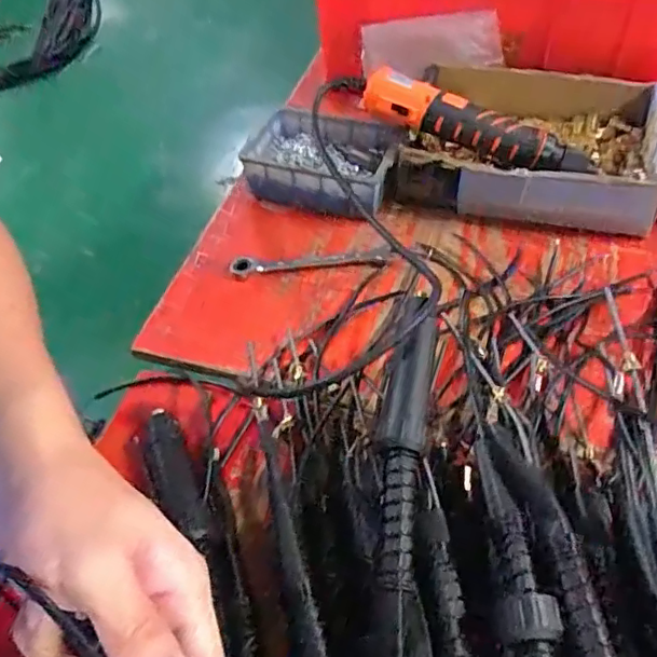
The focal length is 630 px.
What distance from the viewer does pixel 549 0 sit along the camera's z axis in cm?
64.6

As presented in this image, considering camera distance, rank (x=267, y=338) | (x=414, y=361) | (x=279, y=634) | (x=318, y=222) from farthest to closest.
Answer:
(x=318, y=222) → (x=267, y=338) → (x=414, y=361) → (x=279, y=634)

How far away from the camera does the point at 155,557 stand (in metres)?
0.277

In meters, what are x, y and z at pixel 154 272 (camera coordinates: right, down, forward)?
(-0.516, -0.167, 1.876)

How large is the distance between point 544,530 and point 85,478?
0.738 ft

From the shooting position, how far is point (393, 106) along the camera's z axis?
1.966 ft

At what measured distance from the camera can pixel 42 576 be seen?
10.10 inches

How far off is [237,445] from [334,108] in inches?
14.43

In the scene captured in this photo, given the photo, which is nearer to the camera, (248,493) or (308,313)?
(248,493)

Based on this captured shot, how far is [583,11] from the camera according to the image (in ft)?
2.119

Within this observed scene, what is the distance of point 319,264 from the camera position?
0.577m

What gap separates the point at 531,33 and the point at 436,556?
1.978 feet

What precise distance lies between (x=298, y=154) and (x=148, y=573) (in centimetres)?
47.7

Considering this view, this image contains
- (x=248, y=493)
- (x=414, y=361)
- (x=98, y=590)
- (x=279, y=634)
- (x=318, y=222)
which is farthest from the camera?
(x=318, y=222)

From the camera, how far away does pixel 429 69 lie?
0.702m

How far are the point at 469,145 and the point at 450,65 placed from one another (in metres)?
0.143

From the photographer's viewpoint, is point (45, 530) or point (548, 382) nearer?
point (45, 530)

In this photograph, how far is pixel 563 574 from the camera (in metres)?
0.306

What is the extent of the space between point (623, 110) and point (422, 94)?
220mm

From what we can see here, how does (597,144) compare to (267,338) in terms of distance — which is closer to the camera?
(267,338)

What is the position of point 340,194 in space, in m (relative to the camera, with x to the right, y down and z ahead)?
(0.012, -0.130, 0.609)

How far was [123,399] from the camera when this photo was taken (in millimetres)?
511

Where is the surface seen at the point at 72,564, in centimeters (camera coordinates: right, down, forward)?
(-10.2, 9.4, 25.5)
